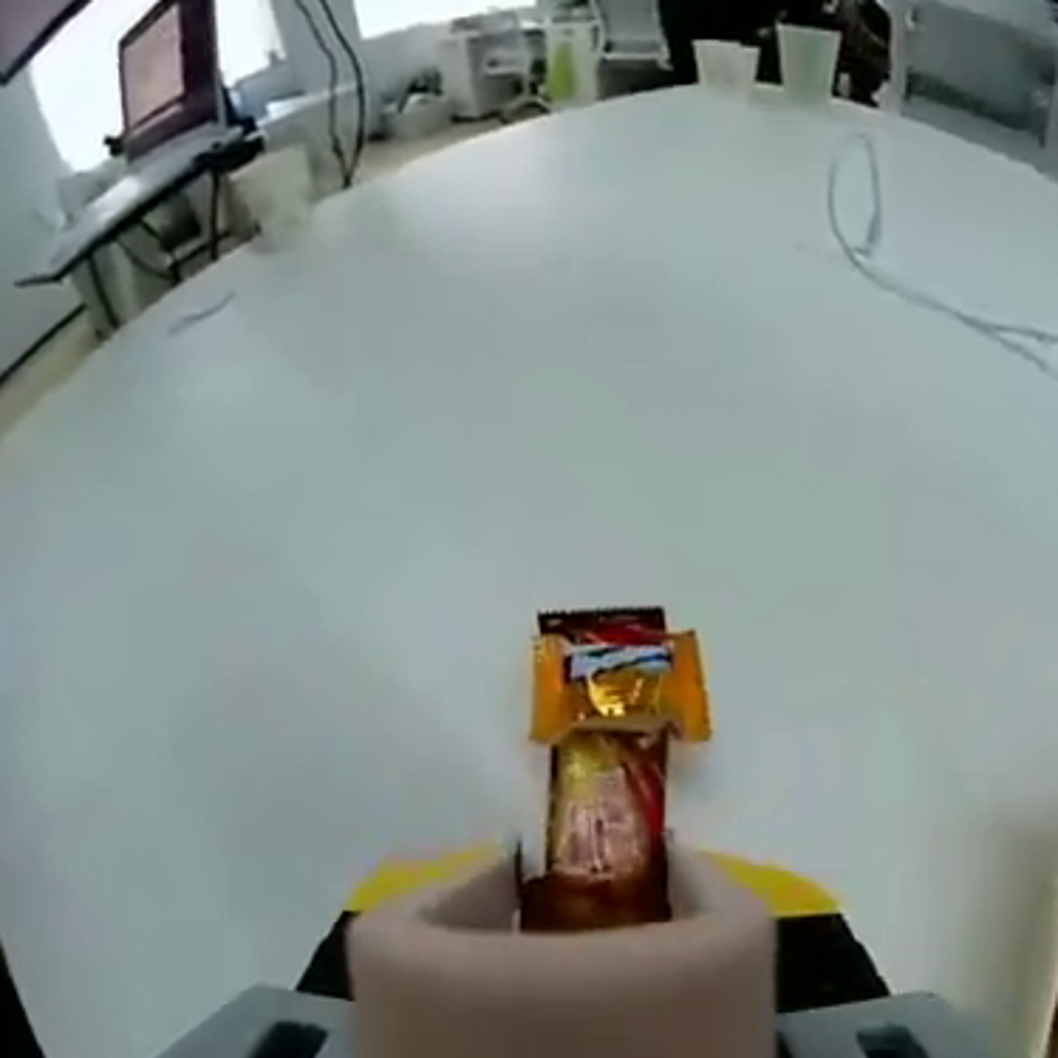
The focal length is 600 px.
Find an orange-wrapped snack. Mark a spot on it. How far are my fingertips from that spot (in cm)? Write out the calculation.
Where the fingertips would meet: pixel (642, 824), depth ≈ 12.8 cm
Orange-wrapped snack: pixel (612, 671), depth ≈ 13.5 cm
Ahead = object depth - fingertip depth = 13.5 - 12.8 = 0.7 cm
Right of the fingertips ≈ -0.7 cm
Down from the fingertips ≈ -3.5 cm
Distance = √(ahead² + right² + down²) = √(0.7² + (-0.7)² + (-3.5)²) = 3.6 cm
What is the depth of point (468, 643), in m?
0.185
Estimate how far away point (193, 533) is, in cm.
22.7
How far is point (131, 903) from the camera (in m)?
0.137
